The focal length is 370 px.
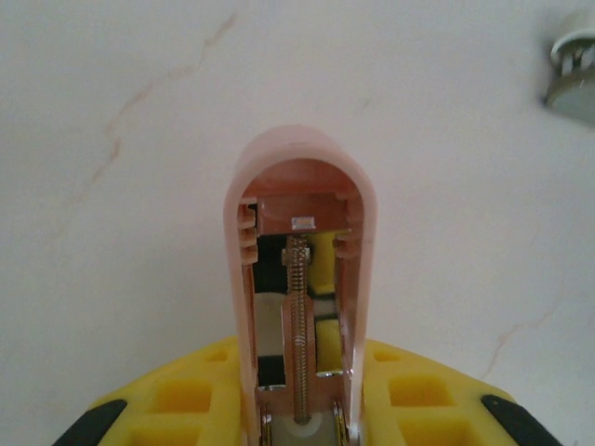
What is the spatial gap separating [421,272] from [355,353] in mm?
87

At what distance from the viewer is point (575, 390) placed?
15.7cm

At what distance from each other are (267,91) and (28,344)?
0.111 meters

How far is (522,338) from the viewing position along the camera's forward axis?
0.153 metres

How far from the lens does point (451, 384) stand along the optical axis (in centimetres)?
6.6

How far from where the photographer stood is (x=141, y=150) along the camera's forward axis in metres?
0.120

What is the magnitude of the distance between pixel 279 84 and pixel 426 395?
115 mm

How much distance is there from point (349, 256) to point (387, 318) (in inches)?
3.29

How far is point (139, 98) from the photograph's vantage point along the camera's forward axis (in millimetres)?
122

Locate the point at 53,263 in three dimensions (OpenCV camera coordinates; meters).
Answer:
(-0.073, 0.012, 0.108)

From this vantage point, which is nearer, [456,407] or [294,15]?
[456,407]

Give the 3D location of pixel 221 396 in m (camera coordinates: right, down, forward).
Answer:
(-0.014, 0.031, 0.065)

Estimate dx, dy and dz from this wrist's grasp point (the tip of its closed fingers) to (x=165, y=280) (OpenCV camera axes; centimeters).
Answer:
(-4.4, -1.6, 2.3)

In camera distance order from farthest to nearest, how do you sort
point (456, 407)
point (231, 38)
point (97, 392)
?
point (231, 38)
point (97, 392)
point (456, 407)

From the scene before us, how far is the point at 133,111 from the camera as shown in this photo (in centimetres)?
12.1

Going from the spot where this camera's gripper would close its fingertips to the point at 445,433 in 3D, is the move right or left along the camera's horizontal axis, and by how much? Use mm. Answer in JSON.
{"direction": "right", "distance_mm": 21}

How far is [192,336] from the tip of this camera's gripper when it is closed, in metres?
0.042

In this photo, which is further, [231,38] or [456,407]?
[231,38]

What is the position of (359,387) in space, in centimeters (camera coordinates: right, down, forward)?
(1.1, 3.0, 6.6)

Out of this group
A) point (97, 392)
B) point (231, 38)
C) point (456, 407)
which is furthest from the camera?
point (231, 38)

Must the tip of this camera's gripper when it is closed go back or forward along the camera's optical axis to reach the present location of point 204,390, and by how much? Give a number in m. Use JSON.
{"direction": "back", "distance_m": 0.026}

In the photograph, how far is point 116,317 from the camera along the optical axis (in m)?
0.111

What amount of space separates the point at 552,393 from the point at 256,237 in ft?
0.531

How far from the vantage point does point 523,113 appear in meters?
0.171

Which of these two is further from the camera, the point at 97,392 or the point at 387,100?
the point at 387,100

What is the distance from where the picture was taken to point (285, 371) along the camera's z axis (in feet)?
0.233

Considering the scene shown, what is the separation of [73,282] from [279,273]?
77mm
